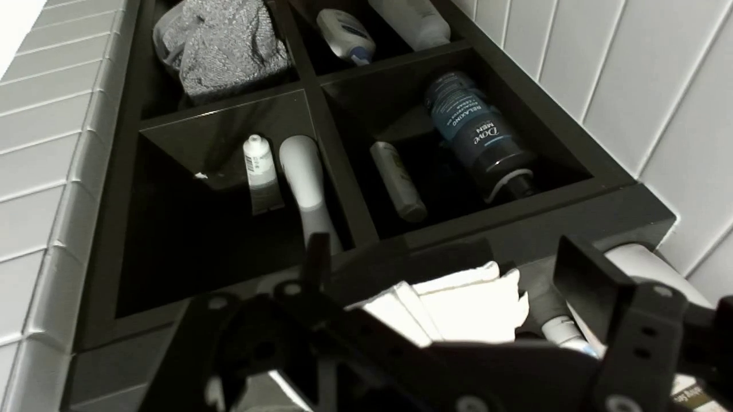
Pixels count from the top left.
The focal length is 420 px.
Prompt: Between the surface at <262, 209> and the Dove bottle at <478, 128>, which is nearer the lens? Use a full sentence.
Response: Of the Dove bottle at <478, 128> and the surface at <262, 209>, the shallower in depth is the Dove bottle at <478, 128>.

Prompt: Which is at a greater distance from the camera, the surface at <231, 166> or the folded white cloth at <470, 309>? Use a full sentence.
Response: Between the surface at <231, 166> and the folded white cloth at <470, 309>, the one lying at greater depth is the surface at <231, 166>.

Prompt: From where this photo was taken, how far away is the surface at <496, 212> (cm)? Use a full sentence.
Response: The surface at <496, 212> is at a depth of 33.3 centimetres.

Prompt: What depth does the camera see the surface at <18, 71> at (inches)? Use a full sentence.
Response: Seen from the camera, the surface at <18, 71> lies at a depth of 20.4 inches.

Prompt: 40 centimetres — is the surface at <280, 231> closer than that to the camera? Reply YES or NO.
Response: NO.

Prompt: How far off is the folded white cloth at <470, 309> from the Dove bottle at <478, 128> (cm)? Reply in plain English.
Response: Straight-line distance, the Dove bottle at <478, 128> to the folded white cloth at <470, 309>: 20.8 centimetres.

